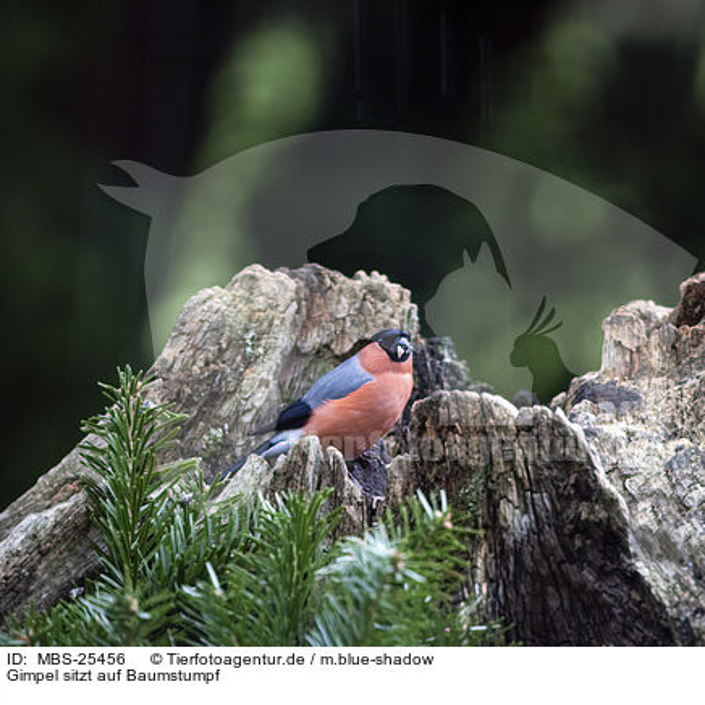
Input: 2.4cm: is the bullfinch wider than that? (Y/N)
Output: Y
